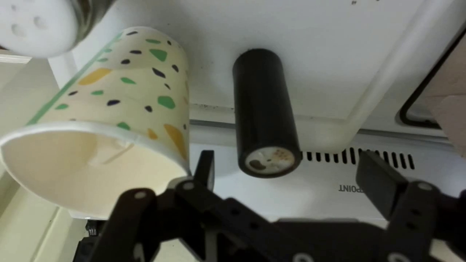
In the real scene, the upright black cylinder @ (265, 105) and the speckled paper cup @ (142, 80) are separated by seven centimetres, point to point.
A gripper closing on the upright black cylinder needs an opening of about four centimetres.
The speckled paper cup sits fifteen centimetres from the camera.
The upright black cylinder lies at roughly seventeen centimetres from the camera.
